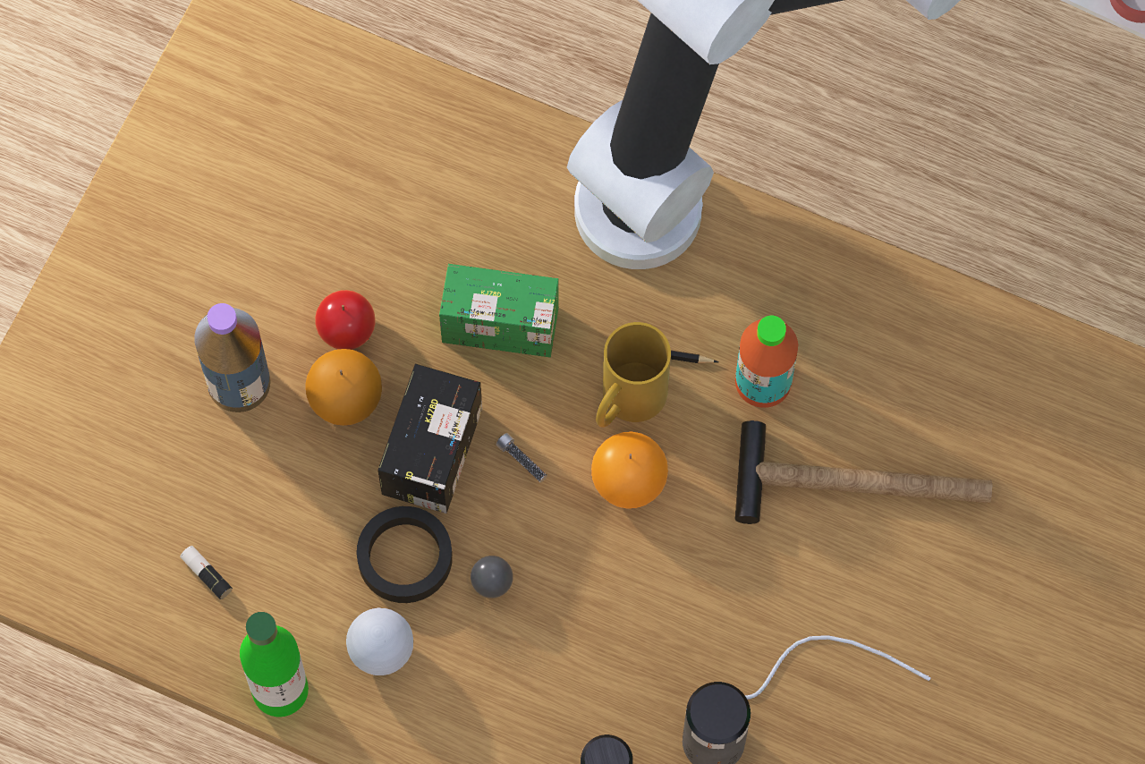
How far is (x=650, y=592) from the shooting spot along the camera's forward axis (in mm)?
3412

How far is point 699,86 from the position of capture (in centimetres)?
328.1

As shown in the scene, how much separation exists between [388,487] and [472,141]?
17.22 inches

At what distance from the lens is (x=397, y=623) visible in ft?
10.935

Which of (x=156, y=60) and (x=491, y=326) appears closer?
(x=491, y=326)

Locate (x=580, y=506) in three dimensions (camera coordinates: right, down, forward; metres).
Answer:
(0.009, 0.135, 3.447)

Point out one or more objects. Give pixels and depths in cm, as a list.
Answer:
- box (430, 438): 338.9 cm
- bottle (766, 362): 338.3 cm

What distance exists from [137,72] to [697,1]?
5.672 feet

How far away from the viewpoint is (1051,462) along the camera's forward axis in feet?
11.375

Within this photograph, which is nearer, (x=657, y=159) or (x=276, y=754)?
(x=657, y=159)

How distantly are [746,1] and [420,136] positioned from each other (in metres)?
0.592

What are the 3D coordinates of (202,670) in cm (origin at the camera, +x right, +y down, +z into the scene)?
(-39.4, 30.7, 337.9)

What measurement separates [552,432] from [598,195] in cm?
26.4

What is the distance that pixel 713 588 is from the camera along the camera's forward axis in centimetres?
341.4

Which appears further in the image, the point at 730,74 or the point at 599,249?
the point at 730,74

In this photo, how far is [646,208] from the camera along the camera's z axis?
11.202 ft

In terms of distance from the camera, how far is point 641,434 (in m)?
3.418

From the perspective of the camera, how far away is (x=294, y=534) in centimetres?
343.5
